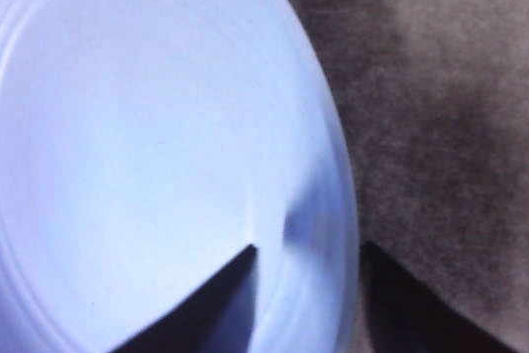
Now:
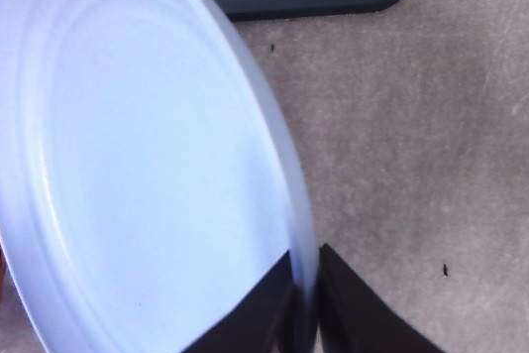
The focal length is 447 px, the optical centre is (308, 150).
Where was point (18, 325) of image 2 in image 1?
out of view
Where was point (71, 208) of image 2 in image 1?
out of view
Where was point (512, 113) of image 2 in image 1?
out of view
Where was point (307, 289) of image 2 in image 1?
on the gripper
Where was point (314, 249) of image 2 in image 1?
on the gripper
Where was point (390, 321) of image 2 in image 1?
on the gripper
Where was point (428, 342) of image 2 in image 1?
on the gripper
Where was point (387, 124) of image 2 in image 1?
out of view
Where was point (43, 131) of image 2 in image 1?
out of view
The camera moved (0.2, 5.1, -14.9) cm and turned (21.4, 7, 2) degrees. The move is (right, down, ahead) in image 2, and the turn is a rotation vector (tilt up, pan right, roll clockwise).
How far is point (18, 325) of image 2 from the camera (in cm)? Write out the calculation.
Match in image 1: out of view, so can't triangulate
Estimated depth ≈ 30.9 cm
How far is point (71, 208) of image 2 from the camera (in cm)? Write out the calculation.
Match in image 1: out of view, so can't triangulate
Estimated depth ≈ 21.2 cm
